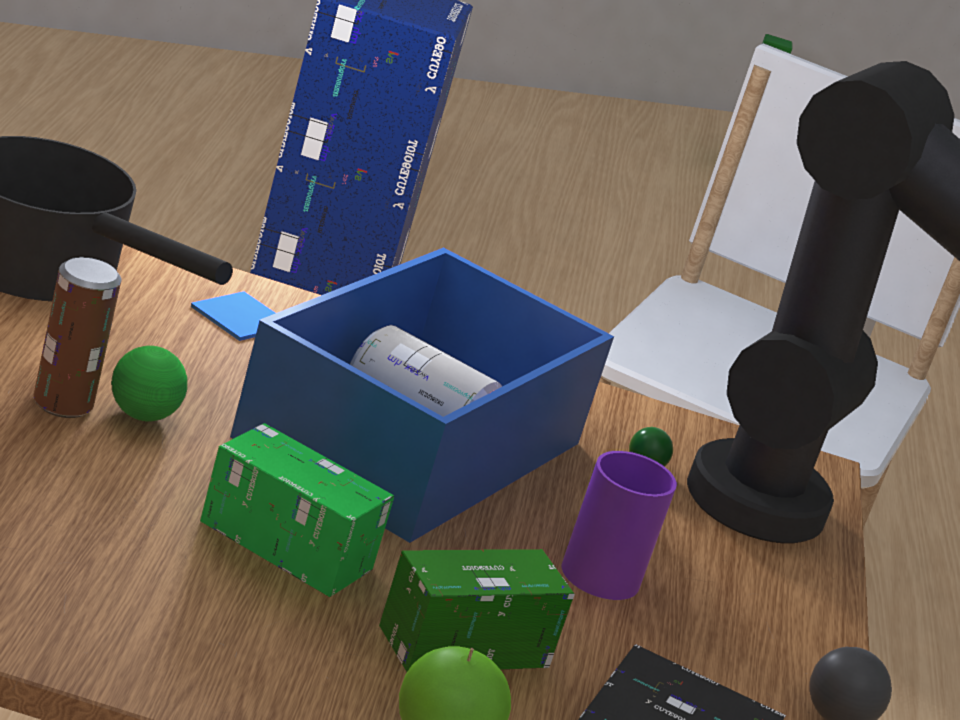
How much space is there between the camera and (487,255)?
4.434 m

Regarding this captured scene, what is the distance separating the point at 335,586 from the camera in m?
1.740

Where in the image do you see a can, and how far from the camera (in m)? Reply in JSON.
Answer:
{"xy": [76, 337], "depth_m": 1.837}

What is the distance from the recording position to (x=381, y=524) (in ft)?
5.793

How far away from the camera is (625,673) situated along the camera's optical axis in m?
1.742

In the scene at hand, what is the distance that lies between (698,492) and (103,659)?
2.198ft

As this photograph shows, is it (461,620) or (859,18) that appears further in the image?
(859,18)

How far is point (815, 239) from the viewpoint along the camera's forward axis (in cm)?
193.6

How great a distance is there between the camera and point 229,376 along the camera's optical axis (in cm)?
202.4

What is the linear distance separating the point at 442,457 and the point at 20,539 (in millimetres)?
358

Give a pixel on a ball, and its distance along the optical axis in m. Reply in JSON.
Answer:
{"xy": [850, 685], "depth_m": 1.738}

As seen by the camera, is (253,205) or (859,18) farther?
(859,18)

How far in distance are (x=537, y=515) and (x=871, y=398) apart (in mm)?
1330

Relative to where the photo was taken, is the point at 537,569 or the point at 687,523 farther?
the point at 687,523

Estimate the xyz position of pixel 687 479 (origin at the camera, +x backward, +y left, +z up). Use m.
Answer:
(-2.078, -0.200, -0.115)

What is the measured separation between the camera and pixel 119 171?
2138mm

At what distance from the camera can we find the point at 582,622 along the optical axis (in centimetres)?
181.1

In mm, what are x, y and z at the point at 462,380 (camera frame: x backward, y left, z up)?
(-1954, 16, -19)

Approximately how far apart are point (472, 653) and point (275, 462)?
276 mm
